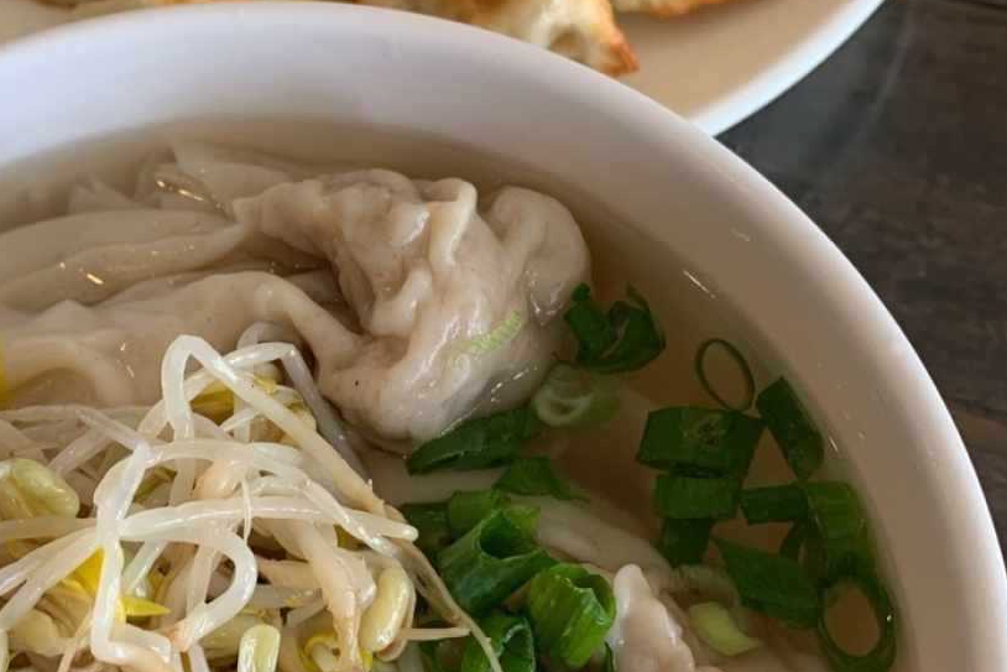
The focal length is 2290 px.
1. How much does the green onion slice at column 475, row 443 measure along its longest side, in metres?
0.016 m
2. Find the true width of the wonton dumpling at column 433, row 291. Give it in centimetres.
4.2 cm
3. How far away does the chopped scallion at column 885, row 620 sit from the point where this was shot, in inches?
10.3 in
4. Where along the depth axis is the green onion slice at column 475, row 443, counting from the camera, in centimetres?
27.9 cm
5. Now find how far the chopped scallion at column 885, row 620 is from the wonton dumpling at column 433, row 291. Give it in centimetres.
6.5 cm
